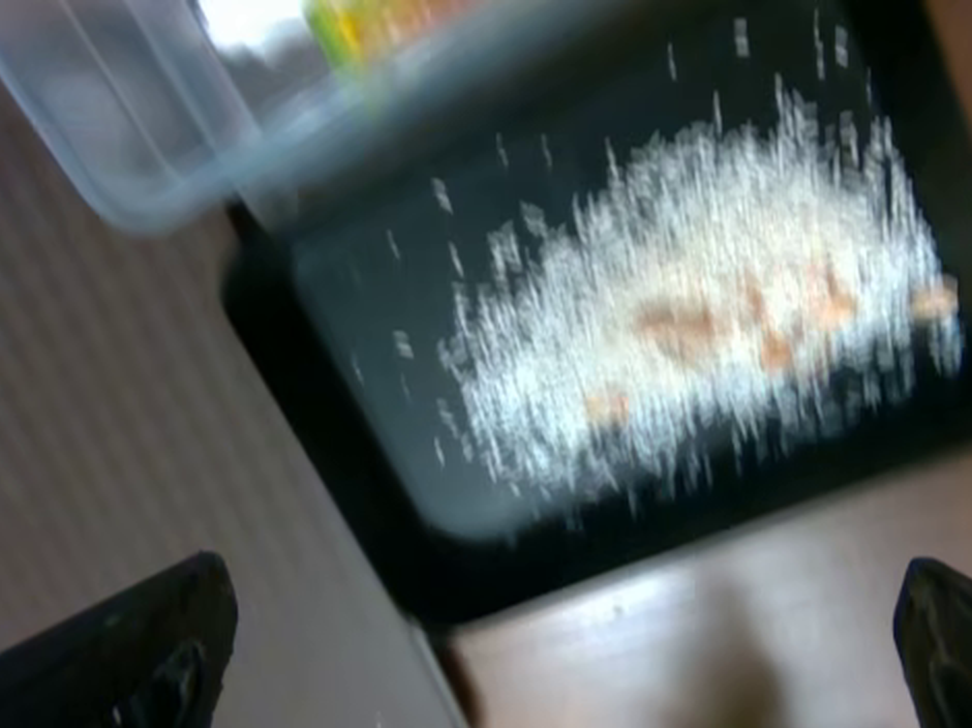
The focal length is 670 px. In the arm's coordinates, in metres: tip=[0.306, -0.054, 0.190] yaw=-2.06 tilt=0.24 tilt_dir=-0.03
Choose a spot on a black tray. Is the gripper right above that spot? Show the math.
Black tray: pixel (472, 549)
Spot straight below the gripper: (608, 353)
Error right in the picture ≈ -0.063 m
Error up in the picture ≈ -0.099 m
Picture right, in the arm's axes = (cos(yaw), sin(yaw)) = (cos(-2.06), sin(-2.06)) = (-0.470, -0.883)
Picture up, in the arm's axes = (-sin(yaw), cos(yaw)) = (0.883, -0.470)
Move = error right × picture right + error up × picture up = -0.063 × (-0.470, -0.883) + (-0.099) × (0.883, -0.470) = (-0.058, 0.102) m
Target = tip + move = (0.306, -0.054) + (-0.058, 0.102) = (0.248, 0.048) m
Length of the move = √((-0.058)² + 0.102²) = 0.117 m
Lined up (within 0.02 m)? 0.117 ≥ 0.02, so no
